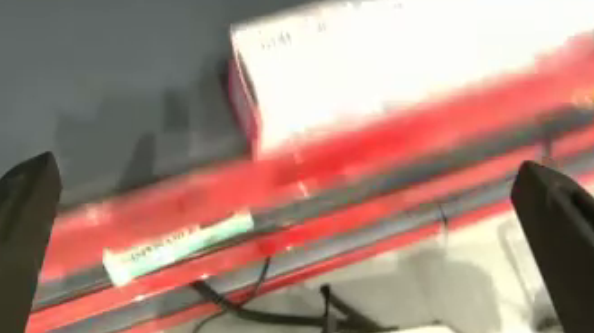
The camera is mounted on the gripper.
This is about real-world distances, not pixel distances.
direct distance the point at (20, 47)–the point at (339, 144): 18.0 cm.
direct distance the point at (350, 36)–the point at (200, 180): 10.6 cm.
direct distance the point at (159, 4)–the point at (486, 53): 17.4 cm.
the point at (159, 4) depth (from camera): 33.0 cm.
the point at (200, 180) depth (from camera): 30.8 cm.
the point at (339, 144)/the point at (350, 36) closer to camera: The point at (350, 36).
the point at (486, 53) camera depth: 27.8 cm.
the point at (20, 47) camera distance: 31.3 cm.
